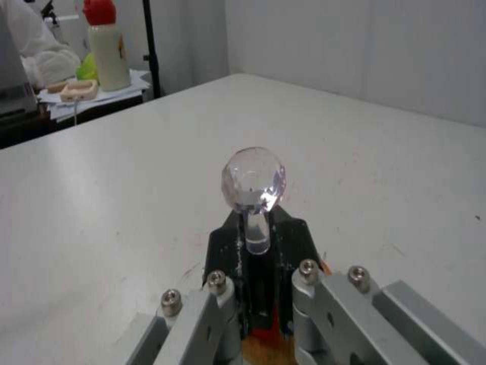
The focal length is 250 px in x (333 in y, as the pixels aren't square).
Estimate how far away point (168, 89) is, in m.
0.91
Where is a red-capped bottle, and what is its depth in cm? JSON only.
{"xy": [107, 46], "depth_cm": 64.7}
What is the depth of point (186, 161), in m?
0.29
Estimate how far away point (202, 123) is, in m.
0.37
